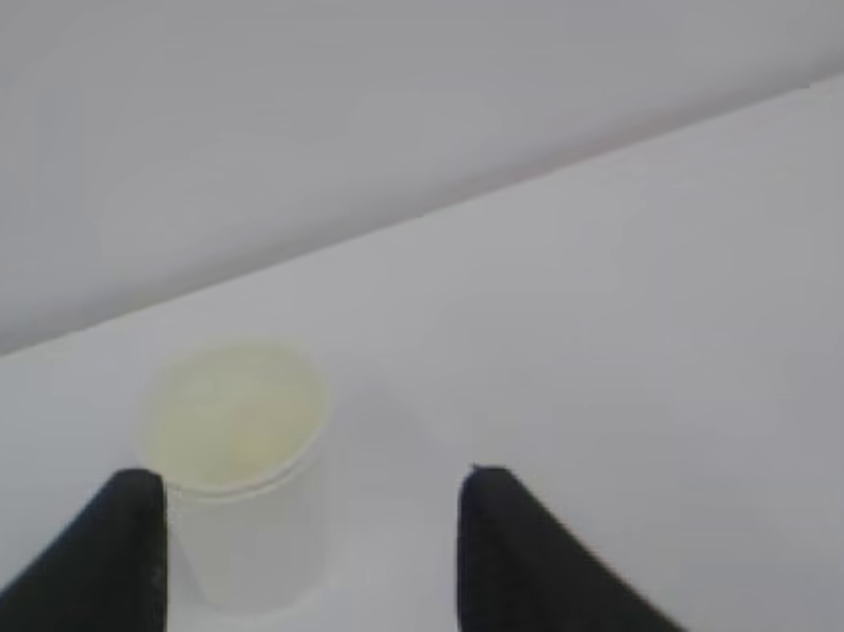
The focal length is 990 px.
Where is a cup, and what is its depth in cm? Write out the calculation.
Pixel: (238, 413)
Edges: (235, 343), (235, 610)
Apparent size = 610 - 343 = 267 px
Real size ~ 9.8 cm
Distance = focal length * real size / apparent size = 990 * 9.8 / 267 = 36.3 cm
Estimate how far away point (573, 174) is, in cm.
57.3
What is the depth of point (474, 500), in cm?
10.8
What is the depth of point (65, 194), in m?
0.489
